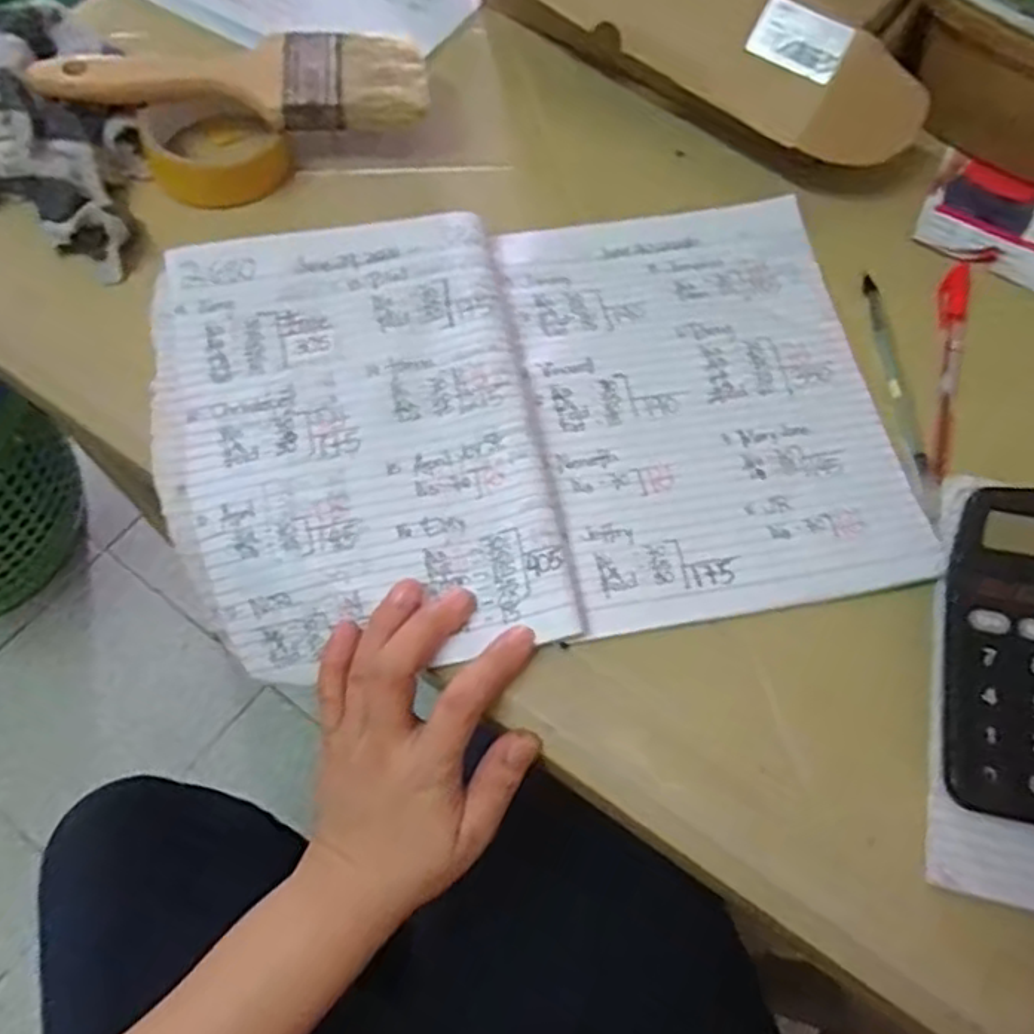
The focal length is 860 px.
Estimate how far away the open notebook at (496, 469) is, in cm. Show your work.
Edge pixels: (153, 479), (868, 389)
Actual span across the view ≈ 38.0 cm
Span in pixels = √((868 - 153)² + (479 - 389)²) = 721 px
Distance from the camera = focal length × actual span / span in pixels = 860 × 38.0 / 721 = 45.3 cm
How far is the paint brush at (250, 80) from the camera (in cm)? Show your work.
Edge pixels: (25, 80), (427, 80)
Actual span across the view ≈ 23.2 cm
Span in pixels = 427 - 25 = 402 px
Distance from the camera = focal length × actual span / span in pixels = 860 × 23.2 / 402 = 49.6 cm
